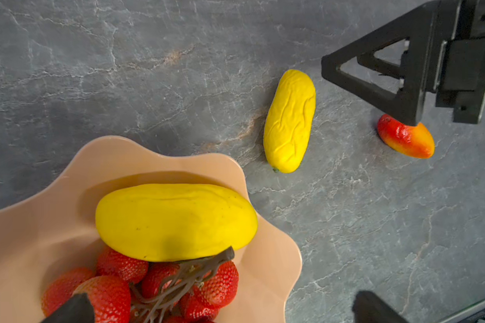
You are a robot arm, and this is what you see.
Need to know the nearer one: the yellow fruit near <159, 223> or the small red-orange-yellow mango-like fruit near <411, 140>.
yellow fruit

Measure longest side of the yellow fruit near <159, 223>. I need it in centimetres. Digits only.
12

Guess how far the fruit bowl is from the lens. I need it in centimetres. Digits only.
18

